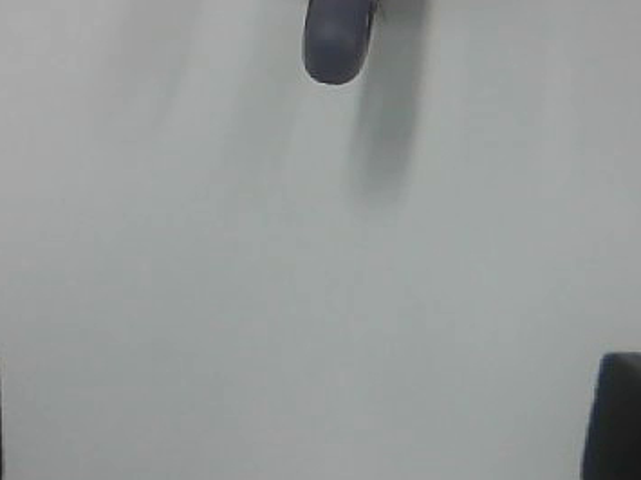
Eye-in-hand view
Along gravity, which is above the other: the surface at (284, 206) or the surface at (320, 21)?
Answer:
surface at (320, 21)
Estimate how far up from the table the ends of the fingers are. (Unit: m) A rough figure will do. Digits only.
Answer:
0.24
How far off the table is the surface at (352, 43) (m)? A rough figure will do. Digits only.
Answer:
0.11
